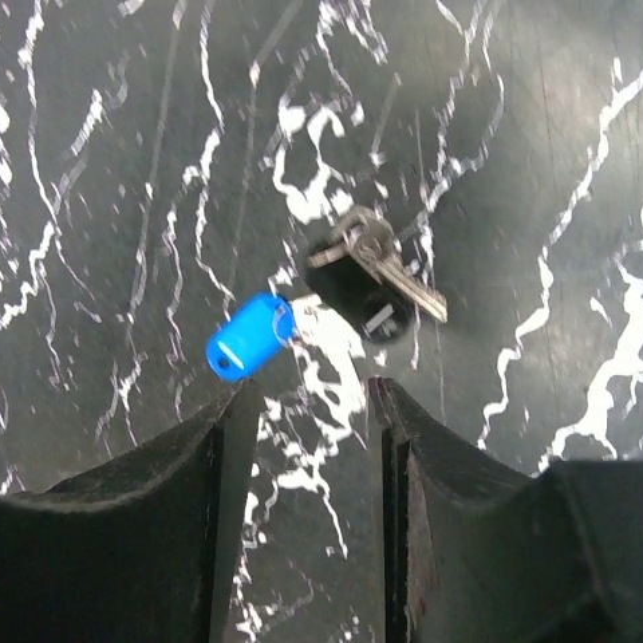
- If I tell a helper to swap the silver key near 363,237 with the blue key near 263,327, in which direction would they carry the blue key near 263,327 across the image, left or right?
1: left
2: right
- 2
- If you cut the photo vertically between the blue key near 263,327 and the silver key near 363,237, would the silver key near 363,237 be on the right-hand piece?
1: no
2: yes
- 2
